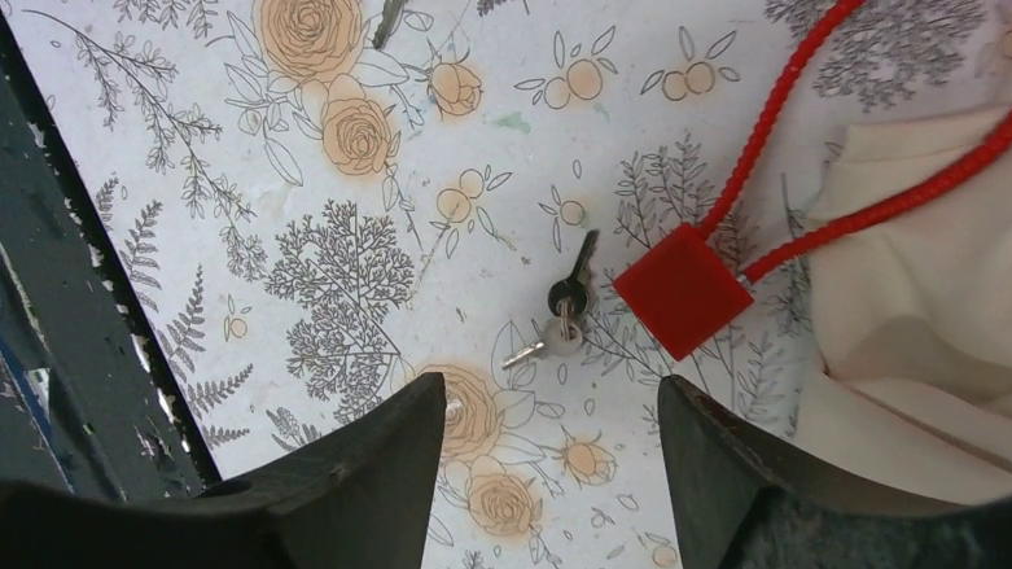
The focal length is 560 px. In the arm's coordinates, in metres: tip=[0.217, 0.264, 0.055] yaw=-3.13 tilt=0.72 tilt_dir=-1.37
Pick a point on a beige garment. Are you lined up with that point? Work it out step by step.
Beige garment: pixel (951, 402)
Spot straight below the gripper: (576, 344)
Gap right in the image ≈ 0.100 m
Gap up in the image ≈ -0.001 m
Image right, in the arm's axes = (cos(yaw), sin(yaw)) = (cos(-3.13), sin(-3.13)) = (-1.000, -0.012)
Image up, in the arm's axes = (-sin(yaw), cos(yaw)) = (0.012, -1.000)
Move = gap right × image right + gap up × image up = 0.100 × (-1.000, -0.012) + (-0.001) × (0.012, -1.000) = (-0.100, 0.000) m
Goal = tip + move = (0.217, 0.264) + (-0.100, 0.000) = (0.117, 0.264) m
Distance to move = √((-0.100)² + 0.000²) = 0.100 m
Lined up (within 0.02 m)? 0.100 ≥ 0.02, so no
